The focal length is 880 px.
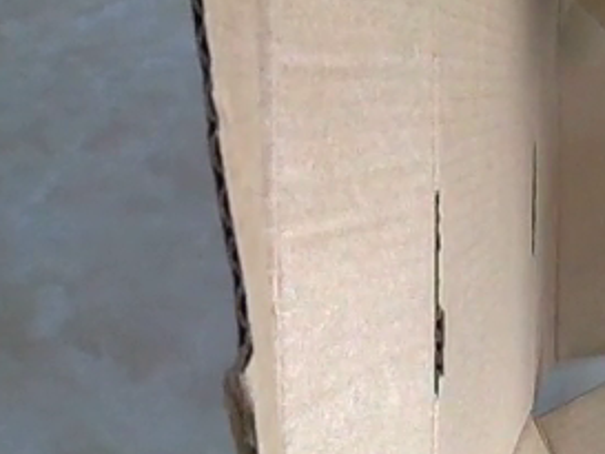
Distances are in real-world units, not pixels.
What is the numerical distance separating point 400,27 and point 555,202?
0.188m

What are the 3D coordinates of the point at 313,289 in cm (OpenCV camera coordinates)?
(0.1, 0.8, 11.0)

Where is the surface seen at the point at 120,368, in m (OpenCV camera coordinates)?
(-0.070, 0.055, 0.335)

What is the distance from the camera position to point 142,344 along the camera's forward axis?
1.125 feet

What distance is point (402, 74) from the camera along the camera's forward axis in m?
0.143

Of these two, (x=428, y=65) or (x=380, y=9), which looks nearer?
(x=380, y=9)

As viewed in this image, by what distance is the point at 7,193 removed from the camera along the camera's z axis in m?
0.384

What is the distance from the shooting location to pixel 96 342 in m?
0.341

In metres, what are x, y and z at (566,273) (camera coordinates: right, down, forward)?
(0.097, 0.017, 0.328)

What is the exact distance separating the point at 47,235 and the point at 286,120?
0.952ft

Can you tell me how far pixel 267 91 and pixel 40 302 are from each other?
27.5 centimetres

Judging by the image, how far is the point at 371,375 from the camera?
0.431ft

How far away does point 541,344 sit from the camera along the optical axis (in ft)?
0.984

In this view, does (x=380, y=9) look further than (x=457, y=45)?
No

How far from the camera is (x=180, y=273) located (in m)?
0.368

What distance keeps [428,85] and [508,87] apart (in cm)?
7.5

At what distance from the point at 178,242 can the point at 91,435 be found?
0.097 meters

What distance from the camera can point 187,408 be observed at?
32.8 centimetres

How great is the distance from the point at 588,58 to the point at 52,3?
0.980ft

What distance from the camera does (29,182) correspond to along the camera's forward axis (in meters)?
0.390
